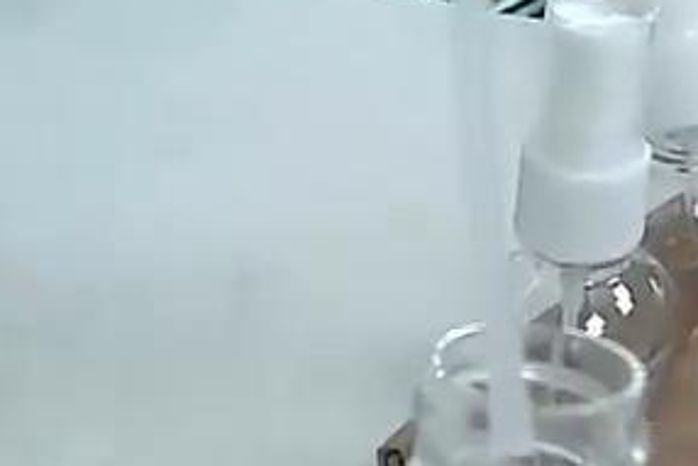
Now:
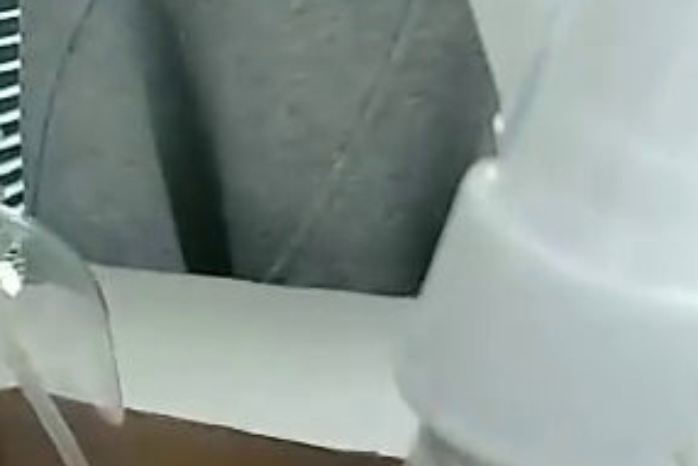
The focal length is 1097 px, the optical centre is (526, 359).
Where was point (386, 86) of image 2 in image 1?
out of view
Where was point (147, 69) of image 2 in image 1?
out of view
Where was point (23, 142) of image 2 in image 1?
out of view
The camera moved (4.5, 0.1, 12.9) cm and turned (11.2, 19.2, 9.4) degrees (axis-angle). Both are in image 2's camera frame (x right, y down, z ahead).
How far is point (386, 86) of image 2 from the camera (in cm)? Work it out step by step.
In image 1: out of view, so can't triangulate
Estimated depth ≈ 38.2 cm
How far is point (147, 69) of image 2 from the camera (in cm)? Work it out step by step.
In image 1: out of view, so can't triangulate
Estimated depth ≈ 41.0 cm
